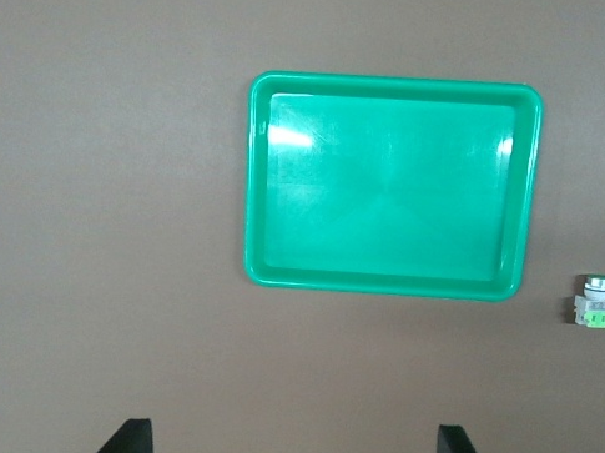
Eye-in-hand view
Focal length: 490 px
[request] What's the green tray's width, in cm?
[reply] approx. 33.5 cm
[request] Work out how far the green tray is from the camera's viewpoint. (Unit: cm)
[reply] approx. 59.2 cm
